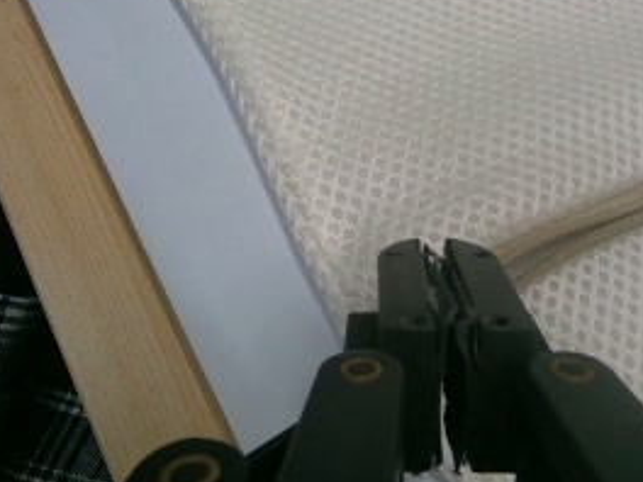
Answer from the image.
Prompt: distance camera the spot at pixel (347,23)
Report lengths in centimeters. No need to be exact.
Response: 15cm

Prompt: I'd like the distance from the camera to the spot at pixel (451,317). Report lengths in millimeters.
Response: 81mm

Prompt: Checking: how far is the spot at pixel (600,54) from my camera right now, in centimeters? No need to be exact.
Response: 14cm

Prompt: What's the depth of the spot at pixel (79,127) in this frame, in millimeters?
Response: 164mm

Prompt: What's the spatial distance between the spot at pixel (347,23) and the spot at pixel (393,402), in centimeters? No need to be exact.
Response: 12cm

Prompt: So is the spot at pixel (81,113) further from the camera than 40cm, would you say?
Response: No

